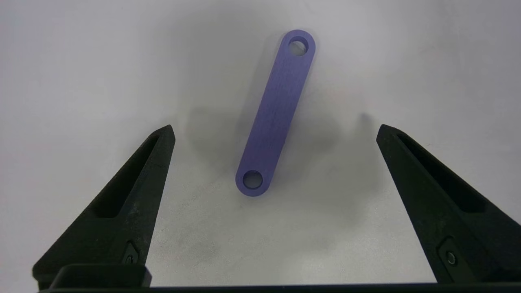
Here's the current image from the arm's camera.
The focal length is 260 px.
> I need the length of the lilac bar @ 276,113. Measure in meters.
Somewhere around 0.090 meters.
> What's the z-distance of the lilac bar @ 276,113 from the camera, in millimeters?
Depth: 136 millimeters.
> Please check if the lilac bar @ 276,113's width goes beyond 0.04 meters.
No
